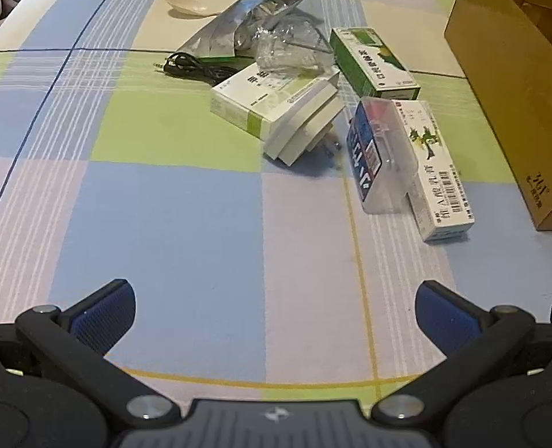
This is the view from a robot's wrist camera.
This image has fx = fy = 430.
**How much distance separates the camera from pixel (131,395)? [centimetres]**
6.6 centimetres.

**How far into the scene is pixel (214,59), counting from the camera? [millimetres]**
409 millimetres.

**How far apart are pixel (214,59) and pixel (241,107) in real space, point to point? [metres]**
0.084 metres.

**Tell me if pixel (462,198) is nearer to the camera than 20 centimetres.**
No.

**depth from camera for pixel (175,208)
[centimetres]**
32.5 centimetres.

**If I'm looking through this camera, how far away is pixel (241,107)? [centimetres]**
36.6 centimetres.

